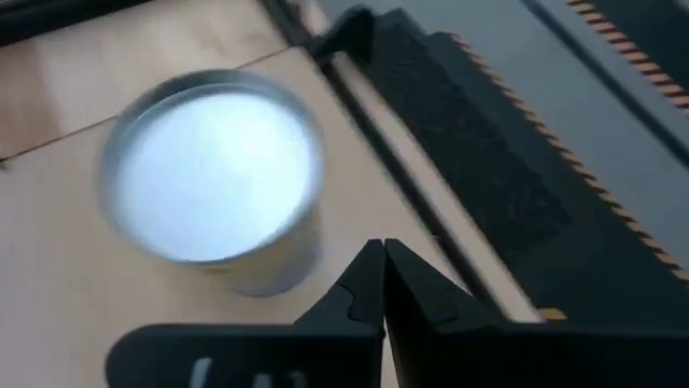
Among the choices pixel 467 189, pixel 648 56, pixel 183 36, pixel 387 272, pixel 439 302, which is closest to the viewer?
pixel 439 302

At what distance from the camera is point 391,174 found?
0.213m

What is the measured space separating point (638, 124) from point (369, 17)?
1619 mm

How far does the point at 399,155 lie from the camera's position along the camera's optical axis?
0.762 ft

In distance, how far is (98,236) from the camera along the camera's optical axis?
0.186 metres

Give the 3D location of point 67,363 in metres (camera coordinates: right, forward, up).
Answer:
(-0.136, 0.165, -0.080)

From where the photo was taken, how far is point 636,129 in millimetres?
1381

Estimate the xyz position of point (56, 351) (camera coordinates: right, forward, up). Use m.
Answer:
(-0.142, 0.167, -0.075)

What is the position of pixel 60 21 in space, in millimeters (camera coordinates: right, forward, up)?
(-244, 291, 150)

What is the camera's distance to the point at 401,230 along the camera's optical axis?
197 millimetres

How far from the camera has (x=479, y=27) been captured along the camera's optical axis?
4.956ft

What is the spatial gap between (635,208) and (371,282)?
1.569 metres

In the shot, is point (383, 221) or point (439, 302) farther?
point (383, 221)

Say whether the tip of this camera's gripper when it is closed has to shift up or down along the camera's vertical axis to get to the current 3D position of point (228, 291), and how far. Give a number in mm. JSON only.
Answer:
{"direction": "down", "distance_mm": 30}

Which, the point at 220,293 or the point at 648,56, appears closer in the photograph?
the point at 220,293

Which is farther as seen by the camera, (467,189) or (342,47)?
(467,189)

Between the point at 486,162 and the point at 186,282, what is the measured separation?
1.687 ft

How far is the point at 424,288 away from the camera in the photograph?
2.80 inches

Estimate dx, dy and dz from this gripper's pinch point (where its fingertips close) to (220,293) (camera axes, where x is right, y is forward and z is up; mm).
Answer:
(-78, 71, -31)

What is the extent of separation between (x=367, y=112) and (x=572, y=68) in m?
1.629

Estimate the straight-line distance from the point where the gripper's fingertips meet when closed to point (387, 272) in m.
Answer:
0.023

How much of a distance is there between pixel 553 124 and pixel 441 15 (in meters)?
0.667

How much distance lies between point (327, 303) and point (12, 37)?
0.383m

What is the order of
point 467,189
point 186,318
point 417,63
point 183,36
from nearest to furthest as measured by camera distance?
point 186,318
point 183,36
point 467,189
point 417,63

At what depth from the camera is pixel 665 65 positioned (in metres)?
1.524

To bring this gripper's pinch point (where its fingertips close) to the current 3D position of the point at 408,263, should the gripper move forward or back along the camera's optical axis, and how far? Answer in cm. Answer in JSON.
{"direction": "back", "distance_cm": 2.4}

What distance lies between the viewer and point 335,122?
22.0 centimetres
